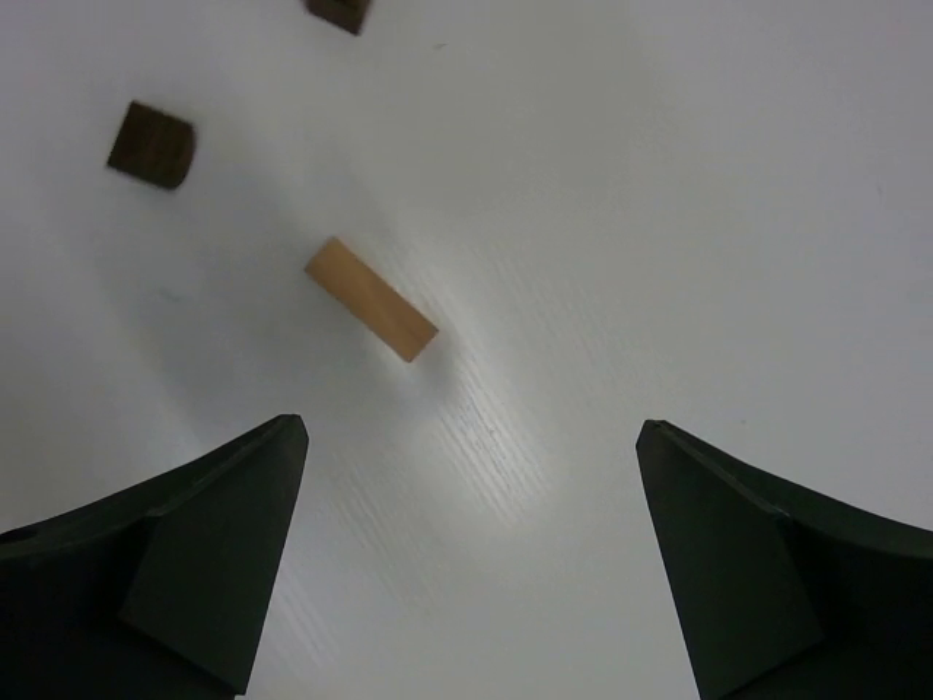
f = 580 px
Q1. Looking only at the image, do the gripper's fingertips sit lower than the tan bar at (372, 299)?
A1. yes

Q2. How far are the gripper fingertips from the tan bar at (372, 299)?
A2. about 17.3 centimeters

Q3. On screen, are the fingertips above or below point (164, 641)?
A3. above

